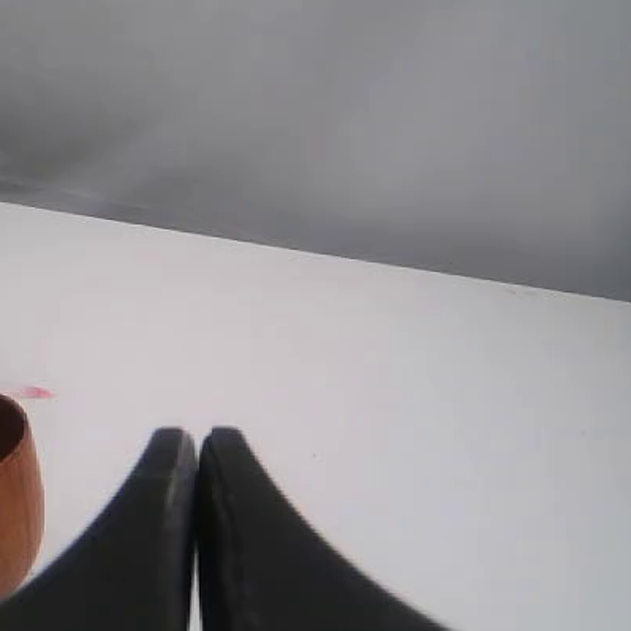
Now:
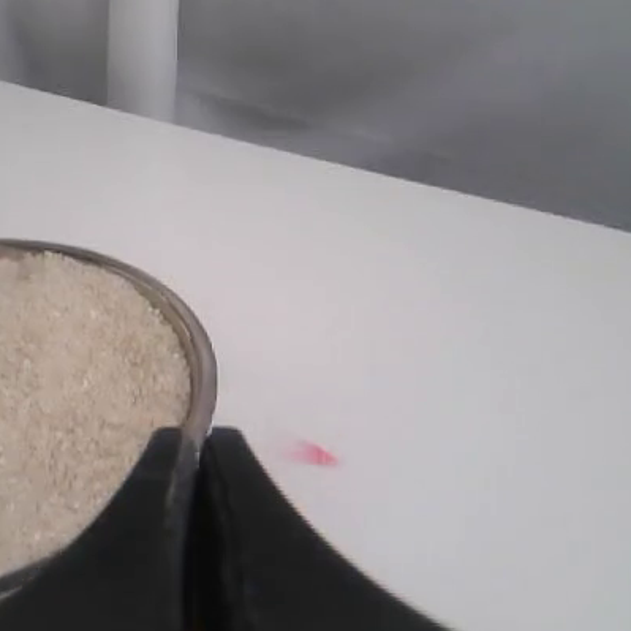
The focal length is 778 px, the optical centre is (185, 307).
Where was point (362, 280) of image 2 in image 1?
[71, 285]
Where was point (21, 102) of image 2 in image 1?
out of view
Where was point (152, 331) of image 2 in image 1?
out of view
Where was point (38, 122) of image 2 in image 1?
out of view
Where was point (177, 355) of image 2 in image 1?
out of view
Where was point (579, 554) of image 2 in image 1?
[206, 422]
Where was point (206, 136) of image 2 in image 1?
out of view
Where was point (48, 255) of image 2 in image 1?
out of view
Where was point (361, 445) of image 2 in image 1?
[68, 383]
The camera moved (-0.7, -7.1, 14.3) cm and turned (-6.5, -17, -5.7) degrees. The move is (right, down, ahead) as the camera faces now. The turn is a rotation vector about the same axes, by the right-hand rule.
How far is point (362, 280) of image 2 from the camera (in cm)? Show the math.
Same point in image 1: (71, 285)
Lens distortion: small
With the camera's turn undone = (71, 285) rotated by (6.5, 17, 5.7) degrees = (311, 196)
Disparity in y = 196 − 280 = -84 px
Pixels from centre = 196 − 307 = -111 px
Depth = (focal length × move down − pixels from centre × move ahead) ÷ disparity = (778 × (-7.1) − (-111) × 14.3) ÷ (-84) = (-5523.8 − (-1587.3)) ÷ (-84) = -3936.5 ÷ (-84) = 46.9 cm
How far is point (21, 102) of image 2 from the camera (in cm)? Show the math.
Same point in image 1: out of view, so can't triangulate
Depth by eye ≈ 70.5 cm
